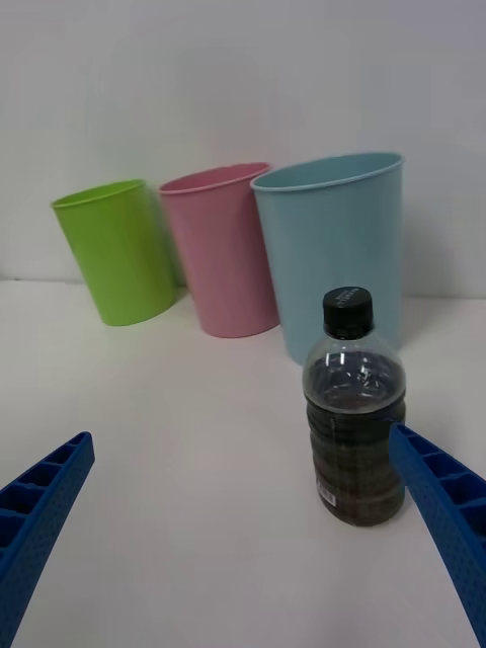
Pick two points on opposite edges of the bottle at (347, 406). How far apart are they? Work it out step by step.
Actual span ~ 6.3 cm
Opposite edges: (307, 406), (404, 406)
Apparent span = 404 - 307 = 97 px
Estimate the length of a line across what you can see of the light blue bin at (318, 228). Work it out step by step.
Actual span ~ 14.3 cm
Opposite edges: (270, 268), (400, 245)
Apparent span = sqrt((400 - 270)**2 + (268 - 245)**2) = 132 px
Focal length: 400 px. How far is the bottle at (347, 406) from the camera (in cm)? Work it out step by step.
Distance = focal length * actual span / apparent span = 400 * 6.3 / 97 = 26.0 cm
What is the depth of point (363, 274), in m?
0.416
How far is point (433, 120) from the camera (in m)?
0.476
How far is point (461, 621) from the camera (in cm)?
24.2
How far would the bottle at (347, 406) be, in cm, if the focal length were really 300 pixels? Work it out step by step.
Distance = focal length * actual span / apparent span = 300 * 6.3 / 97 = 19.5 cm
